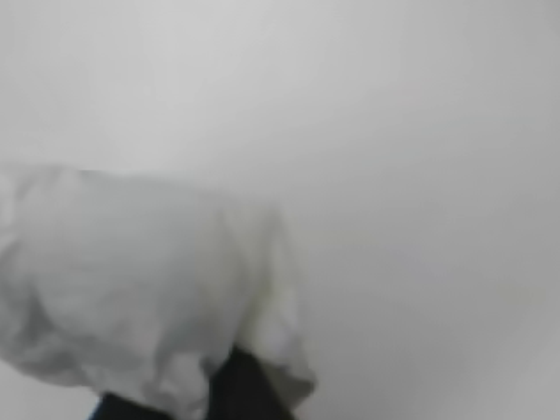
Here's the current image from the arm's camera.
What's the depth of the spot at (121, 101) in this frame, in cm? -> It's 17.5 cm away.
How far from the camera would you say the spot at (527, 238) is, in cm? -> 17.9 cm, roughly.
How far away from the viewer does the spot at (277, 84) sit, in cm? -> Estimated at 17.4 cm.
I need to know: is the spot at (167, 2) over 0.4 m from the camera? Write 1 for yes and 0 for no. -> 0
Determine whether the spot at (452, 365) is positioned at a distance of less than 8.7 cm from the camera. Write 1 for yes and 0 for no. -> 0
